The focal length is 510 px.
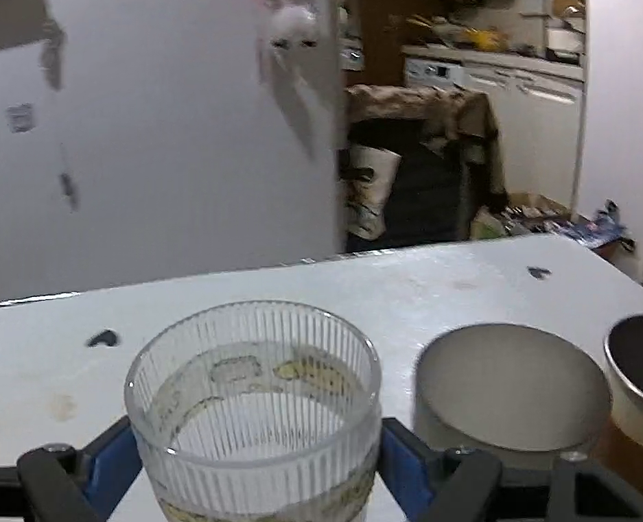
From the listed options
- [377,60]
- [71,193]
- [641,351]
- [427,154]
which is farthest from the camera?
[377,60]

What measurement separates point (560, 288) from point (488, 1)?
2.831m

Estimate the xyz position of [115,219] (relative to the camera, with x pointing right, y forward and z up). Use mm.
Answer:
(-435, 1024, 92)

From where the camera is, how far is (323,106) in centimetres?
105.7

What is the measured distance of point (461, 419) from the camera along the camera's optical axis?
0.511 ft

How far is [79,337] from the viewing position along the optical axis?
39.0cm

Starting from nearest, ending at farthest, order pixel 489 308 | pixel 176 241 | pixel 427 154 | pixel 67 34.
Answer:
pixel 489 308
pixel 67 34
pixel 176 241
pixel 427 154

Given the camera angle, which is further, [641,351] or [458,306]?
[458,306]

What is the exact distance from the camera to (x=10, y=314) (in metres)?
0.421

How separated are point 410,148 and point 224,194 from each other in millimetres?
456

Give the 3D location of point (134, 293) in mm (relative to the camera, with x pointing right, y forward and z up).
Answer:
(-175, 458, -29)

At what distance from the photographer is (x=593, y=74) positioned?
1.535 m

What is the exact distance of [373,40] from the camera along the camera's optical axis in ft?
10.003

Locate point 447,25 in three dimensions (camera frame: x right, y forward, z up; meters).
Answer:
(0.780, 2.771, 1.411)

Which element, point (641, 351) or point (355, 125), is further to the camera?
point (355, 125)

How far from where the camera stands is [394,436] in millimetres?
120

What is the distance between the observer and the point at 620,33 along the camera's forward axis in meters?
1.362

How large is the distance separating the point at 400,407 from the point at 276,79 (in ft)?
2.756

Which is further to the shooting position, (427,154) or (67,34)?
(427,154)

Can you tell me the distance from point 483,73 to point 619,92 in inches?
35.02

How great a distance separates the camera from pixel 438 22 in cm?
289.2

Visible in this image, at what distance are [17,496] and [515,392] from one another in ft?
0.506

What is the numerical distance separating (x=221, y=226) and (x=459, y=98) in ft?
2.157
